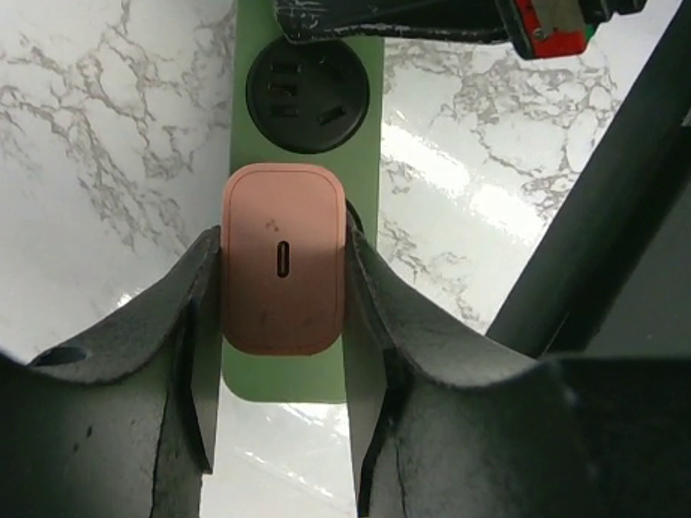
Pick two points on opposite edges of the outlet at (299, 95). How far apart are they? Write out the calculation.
Actual size ≈ 3.6 cm
Edges: (246, 93), (368, 99)
Size in pixels = √((368 - 246)² + (99 - 93)²) = 122 px
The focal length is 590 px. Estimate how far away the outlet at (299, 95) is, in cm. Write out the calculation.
Depth = focal length × actual size / size in pixels = 590 × 3.6 / 122 = 17.4 cm
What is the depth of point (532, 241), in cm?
22.5
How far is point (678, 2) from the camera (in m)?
0.226
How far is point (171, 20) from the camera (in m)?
0.209
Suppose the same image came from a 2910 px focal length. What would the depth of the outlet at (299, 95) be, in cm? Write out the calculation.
Depth = focal length × actual size / size in pixels = 2910 × 3.6 / 122 = 85.9 cm
